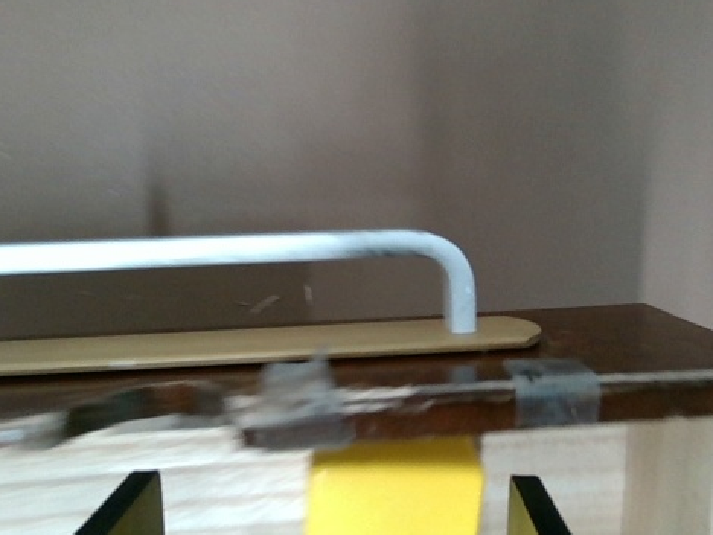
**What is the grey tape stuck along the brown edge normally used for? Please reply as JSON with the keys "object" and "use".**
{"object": "grey tape", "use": "sticking or holding things together"}

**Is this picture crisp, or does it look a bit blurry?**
It looks somewhat blurry and grainy, especially toward the bottom.

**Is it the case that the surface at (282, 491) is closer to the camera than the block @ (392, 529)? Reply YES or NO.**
NO

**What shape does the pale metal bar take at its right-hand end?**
It curves in a rounded bend and turns straight down to meet the flat strip below.

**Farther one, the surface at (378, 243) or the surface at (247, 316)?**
surface at (247, 316)

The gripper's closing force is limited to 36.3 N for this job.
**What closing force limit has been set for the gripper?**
The gripper's closing force is limited to 36.3 N.

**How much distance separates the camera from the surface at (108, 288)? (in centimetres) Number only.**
31.7

